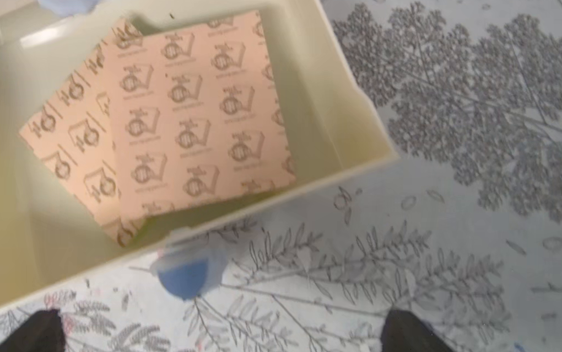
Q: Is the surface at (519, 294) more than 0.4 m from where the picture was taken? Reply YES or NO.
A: NO
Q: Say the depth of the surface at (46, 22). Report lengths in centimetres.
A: I'd say 18.0 cm.
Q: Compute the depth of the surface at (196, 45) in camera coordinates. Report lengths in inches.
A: It's 6.5 in away.
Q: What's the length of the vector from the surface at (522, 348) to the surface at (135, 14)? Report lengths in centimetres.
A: Roughly 23.1 cm.
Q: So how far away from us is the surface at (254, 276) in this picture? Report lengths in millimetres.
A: It's 181 mm away.
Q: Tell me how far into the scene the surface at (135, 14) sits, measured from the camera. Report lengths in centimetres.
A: It's 18.7 cm away.
